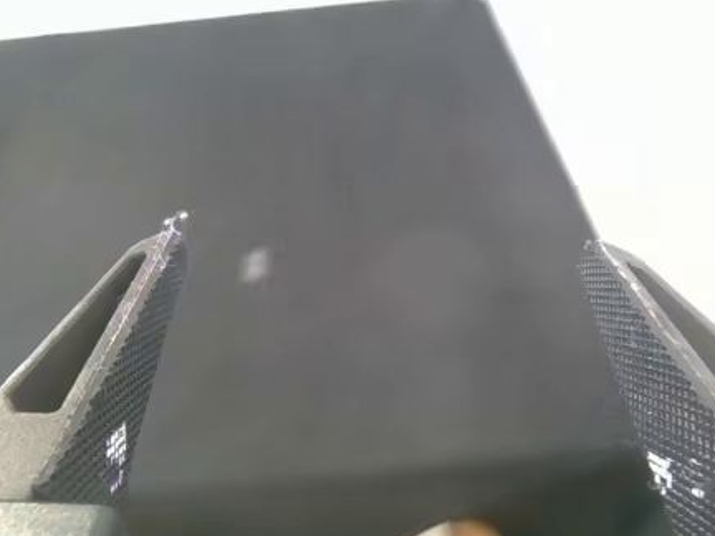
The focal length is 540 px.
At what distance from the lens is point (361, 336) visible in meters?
0.404

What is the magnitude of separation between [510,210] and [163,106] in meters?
0.391

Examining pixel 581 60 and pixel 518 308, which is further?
pixel 581 60

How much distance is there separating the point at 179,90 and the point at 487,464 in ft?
1.669

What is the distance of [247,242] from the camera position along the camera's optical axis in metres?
0.465

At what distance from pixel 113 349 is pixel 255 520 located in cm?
29.8

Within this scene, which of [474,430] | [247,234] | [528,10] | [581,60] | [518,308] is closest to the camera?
[474,430]

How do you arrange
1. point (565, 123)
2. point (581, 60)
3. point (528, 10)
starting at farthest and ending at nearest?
point (528, 10)
point (581, 60)
point (565, 123)

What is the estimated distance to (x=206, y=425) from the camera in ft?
1.204

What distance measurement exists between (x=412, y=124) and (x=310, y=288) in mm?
221

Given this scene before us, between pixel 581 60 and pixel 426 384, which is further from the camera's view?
pixel 581 60

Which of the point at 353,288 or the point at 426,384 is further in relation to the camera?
the point at 353,288

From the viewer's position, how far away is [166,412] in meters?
0.374

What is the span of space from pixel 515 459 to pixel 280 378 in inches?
6.63

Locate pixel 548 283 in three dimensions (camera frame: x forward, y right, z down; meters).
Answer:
(0.425, 0.149, 0.013)

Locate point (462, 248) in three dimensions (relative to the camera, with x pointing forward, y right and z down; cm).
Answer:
(45.0, 8.6, -1.6)

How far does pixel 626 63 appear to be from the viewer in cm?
59.3

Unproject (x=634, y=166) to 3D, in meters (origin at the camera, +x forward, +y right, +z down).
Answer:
(0.489, 0.247, -0.091)

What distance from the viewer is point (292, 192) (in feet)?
1.635

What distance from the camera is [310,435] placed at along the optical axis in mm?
361

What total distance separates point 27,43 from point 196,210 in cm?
42.7

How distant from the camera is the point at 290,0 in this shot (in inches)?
27.67

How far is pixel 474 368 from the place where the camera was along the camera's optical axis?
1.263 ft
